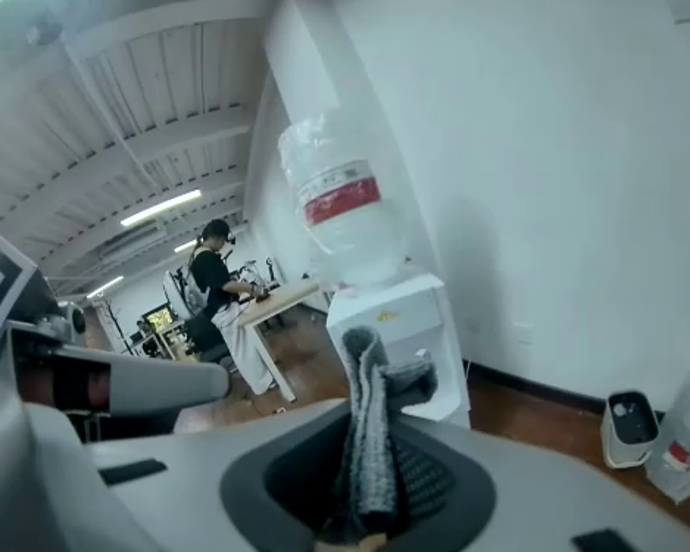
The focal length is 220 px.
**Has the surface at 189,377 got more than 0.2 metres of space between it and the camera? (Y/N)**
N

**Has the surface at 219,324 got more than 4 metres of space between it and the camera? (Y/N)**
N

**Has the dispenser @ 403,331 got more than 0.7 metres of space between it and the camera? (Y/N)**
N

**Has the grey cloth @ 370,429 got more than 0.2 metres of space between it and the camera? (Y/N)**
N

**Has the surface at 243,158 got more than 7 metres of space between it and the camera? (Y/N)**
N

